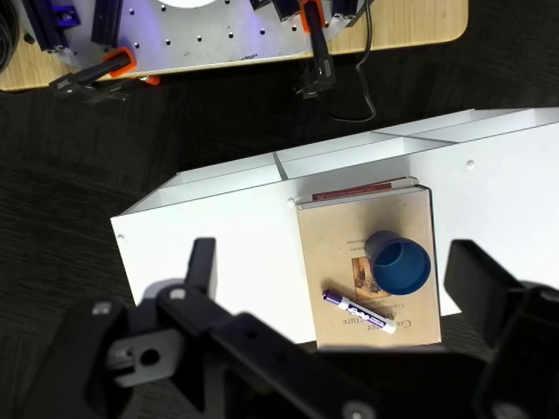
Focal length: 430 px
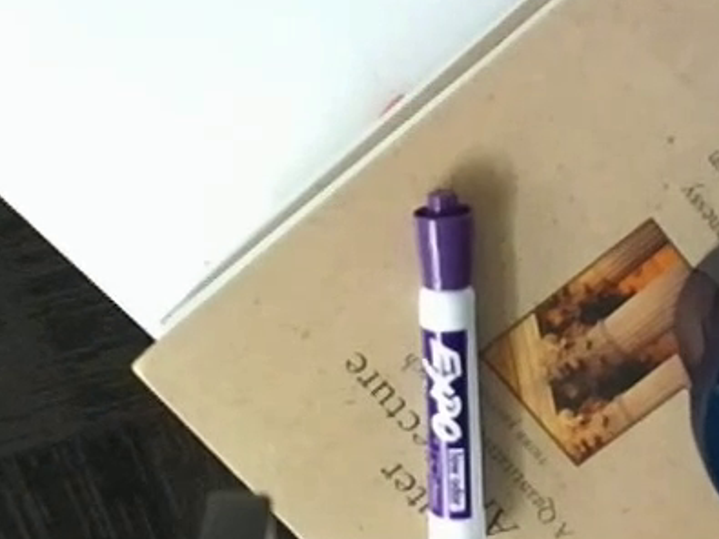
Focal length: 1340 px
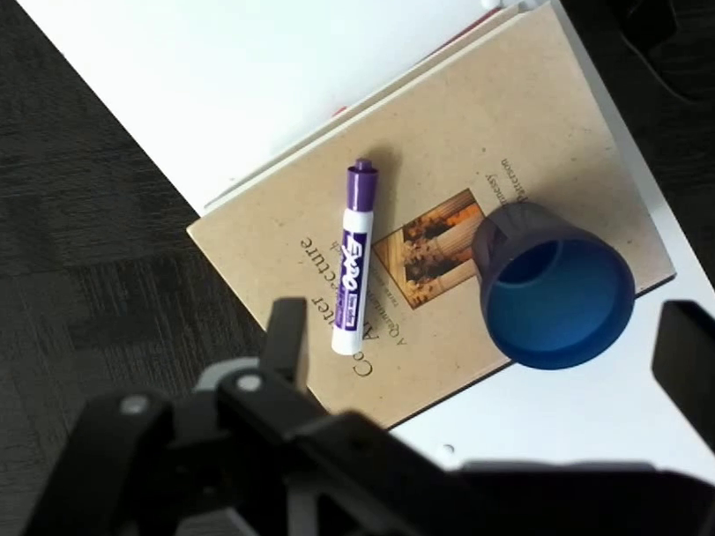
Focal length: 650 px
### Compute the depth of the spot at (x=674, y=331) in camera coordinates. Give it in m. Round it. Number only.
0.15

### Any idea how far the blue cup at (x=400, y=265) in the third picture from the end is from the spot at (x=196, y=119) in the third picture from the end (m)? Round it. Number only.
0.86

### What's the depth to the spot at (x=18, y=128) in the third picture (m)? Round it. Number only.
1.07

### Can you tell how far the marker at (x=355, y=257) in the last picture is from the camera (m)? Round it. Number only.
0.38

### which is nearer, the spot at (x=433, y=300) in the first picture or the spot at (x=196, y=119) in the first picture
spot at (x=433, y=300) in the first picture

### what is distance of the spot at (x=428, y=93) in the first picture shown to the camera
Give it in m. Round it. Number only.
1.30

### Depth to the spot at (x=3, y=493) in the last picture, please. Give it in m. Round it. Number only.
1.36

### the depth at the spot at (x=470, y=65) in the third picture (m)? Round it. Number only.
0.35

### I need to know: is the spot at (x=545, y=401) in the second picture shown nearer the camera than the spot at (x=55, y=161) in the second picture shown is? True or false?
True

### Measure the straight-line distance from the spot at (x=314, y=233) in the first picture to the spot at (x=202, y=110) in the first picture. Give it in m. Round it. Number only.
0.78

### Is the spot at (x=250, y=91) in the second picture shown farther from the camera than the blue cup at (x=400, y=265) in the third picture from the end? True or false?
False

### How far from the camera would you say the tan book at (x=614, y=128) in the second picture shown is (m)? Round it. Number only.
0.40

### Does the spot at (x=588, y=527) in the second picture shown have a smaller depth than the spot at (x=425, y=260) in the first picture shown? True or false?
True

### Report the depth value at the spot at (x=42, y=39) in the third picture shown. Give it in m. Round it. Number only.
1.01

